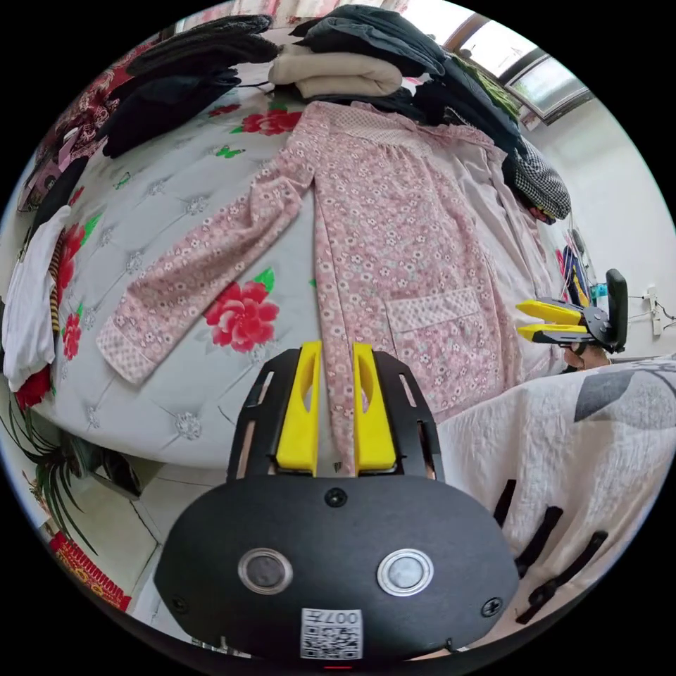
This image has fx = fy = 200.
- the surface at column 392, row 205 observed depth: 22.2 cm
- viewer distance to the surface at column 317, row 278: 19.2 cm
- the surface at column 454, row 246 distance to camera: 23.5 cm
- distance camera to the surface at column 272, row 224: 18.2 cm
